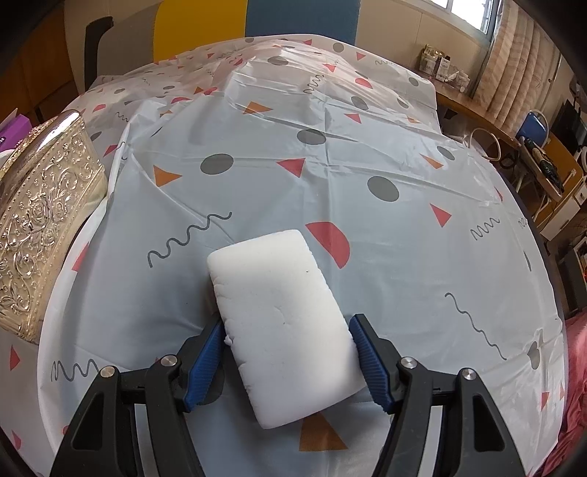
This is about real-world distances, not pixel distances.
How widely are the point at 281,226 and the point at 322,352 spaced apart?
9.1 centimetres

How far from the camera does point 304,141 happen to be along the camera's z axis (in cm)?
20.9

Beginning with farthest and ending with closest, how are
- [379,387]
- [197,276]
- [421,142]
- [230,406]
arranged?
[421,142]
[197,276]
[230,406]
[379,387]

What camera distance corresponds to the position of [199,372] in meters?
0.072

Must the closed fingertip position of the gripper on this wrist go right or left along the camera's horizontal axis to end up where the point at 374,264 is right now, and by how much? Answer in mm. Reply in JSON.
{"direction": "right", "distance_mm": 57}

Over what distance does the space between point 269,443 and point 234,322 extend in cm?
6.7

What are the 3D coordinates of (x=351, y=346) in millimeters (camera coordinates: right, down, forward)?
(30, 43, 99)

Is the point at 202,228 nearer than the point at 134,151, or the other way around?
the point at 202,228

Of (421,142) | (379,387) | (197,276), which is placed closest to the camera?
(379,387)

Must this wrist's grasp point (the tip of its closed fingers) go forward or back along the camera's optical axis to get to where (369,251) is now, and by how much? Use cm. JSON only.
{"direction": "forward", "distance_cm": 2.0}

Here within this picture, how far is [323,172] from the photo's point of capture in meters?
0.188

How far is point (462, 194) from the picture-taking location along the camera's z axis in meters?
0.196

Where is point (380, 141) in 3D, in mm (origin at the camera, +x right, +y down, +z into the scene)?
(109, -135, 225)

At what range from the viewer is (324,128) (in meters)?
0.225

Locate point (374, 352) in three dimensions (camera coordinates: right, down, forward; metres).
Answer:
(0.036, 0.040, 0.082)

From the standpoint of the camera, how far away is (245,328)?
0.099m

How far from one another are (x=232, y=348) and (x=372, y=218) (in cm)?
13.5

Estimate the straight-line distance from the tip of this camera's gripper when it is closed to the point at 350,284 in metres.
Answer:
0.042

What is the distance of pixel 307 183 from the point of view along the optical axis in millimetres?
179

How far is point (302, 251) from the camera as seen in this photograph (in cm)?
12.1

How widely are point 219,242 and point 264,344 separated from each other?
0.258ft

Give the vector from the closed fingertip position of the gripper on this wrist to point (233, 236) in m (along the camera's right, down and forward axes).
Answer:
(-0.039, -0.050, 0.020)

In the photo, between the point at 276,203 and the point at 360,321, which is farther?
the point at 276,203

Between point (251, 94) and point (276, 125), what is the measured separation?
0.067 m

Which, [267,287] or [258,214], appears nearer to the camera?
[267,287]

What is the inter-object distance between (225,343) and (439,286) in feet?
0.488

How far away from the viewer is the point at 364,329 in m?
0.099
